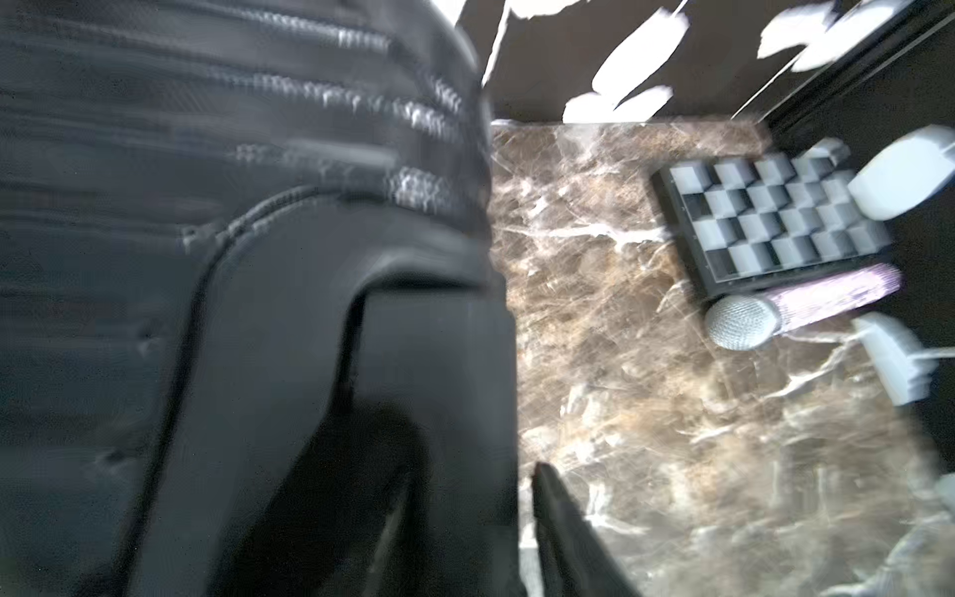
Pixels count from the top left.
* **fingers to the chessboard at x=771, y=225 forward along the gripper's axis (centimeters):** 29.8
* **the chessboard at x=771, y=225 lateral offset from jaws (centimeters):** right 33.3
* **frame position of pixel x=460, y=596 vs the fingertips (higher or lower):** lower
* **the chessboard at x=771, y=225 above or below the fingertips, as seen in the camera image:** above
